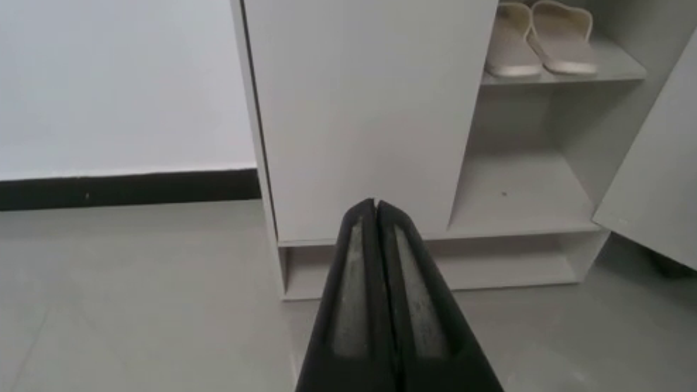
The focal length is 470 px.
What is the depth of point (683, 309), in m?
0.79
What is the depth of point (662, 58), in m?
0.56
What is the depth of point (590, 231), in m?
0.71
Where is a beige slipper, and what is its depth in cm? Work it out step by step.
Pixel: (560, 23)
Edges: (528, 37), (589, 37)
Span in pixels = 589 - 528 = 61 px
True span ~ 8.2 cm
Distance = focal length * true span / span in pixels = 470 * 8.2 / 61 = 63.2 cm
